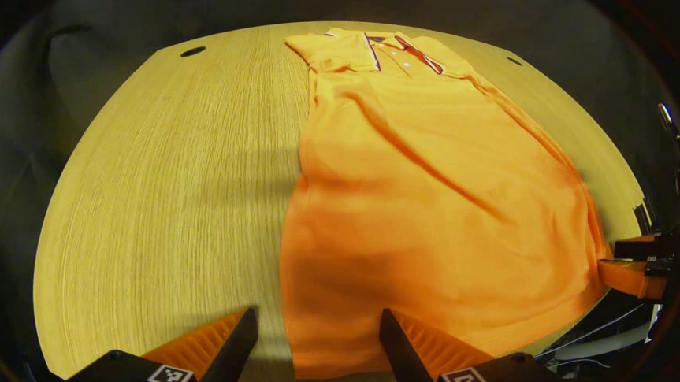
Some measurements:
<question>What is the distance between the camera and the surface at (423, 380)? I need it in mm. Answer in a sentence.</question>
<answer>The camera sees the surface at (423, 380) at a depth of 65mm.</answer>
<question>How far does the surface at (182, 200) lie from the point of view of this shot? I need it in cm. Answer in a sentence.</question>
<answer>The distance between the lens and the surface at (182, 200) is 18.1cm.</answer>
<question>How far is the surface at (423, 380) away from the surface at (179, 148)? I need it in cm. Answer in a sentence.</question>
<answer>The 3D distance between the surface at (423, 380) and the surface at (179, 148) comes to 28.2cm.</answer>
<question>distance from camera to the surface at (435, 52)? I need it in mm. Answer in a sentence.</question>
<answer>The surface at (435, 52) sits 379mm from the camera.</answer>
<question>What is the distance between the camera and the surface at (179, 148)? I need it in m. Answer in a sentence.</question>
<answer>Looking through the camera, the surface at (179, 148) is about 0.217m away.</answer>
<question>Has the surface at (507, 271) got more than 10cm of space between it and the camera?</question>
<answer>yes</answer>
